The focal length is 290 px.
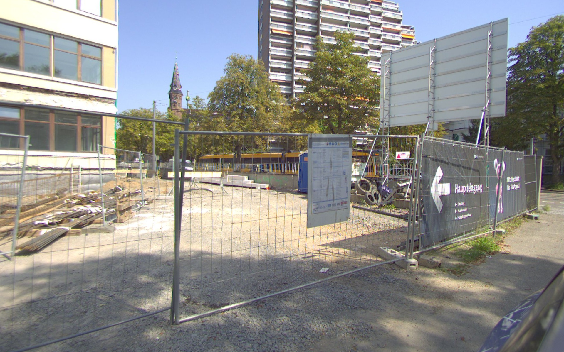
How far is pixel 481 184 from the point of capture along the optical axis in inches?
261

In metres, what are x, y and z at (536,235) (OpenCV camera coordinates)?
(5.83, 1.36, 6.57)

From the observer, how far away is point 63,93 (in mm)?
17477

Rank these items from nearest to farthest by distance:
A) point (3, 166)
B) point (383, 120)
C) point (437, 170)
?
point (437, 170) < point (383, 120) < point (3, 166)

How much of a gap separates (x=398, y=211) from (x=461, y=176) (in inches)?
187

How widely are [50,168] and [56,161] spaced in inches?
19.2

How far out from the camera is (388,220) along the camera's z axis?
8.58 meters

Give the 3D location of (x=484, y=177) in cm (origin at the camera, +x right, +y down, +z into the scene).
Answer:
(451, 11, 638)

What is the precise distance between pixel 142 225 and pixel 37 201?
214 inches

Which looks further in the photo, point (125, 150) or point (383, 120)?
point (125, 150)

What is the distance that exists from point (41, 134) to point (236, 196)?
22.6m

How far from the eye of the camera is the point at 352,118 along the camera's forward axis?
72.1ft

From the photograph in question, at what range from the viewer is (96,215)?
25.6ft

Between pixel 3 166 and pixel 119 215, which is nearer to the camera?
pixel 119 215

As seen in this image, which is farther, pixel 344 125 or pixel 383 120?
pixel 344 125

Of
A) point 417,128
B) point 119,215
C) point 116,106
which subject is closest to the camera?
point 119,215

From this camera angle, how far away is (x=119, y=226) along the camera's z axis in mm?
7418

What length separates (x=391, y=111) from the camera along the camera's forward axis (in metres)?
14.0

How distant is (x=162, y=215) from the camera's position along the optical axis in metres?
8.96

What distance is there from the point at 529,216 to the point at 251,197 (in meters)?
10.2

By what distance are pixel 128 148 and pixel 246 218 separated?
5928 centimetres

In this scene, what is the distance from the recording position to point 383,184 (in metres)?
13.0

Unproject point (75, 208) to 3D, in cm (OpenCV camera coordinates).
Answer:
(-616, 105, 884)
